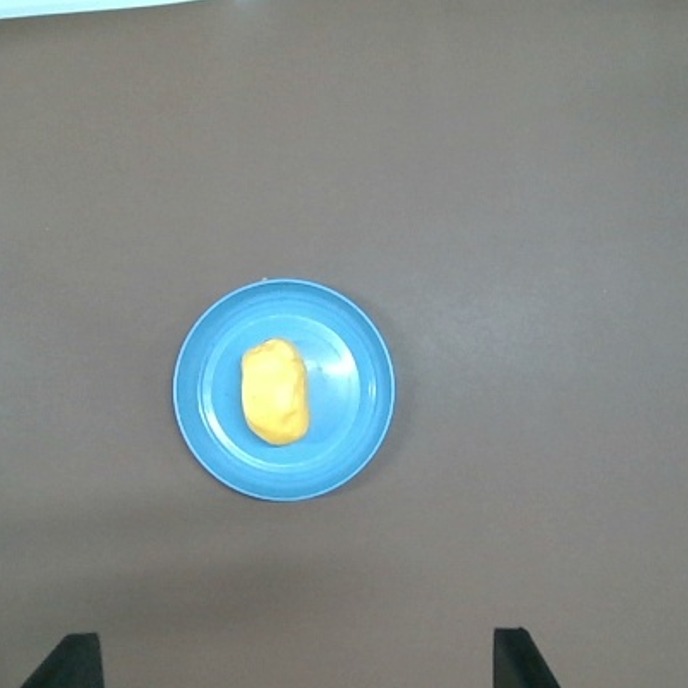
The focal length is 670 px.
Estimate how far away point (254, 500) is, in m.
0.612
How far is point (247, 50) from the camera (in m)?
0.614
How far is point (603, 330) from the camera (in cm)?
60.8
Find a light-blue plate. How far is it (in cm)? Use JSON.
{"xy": [350, 376], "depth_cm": 60.4}
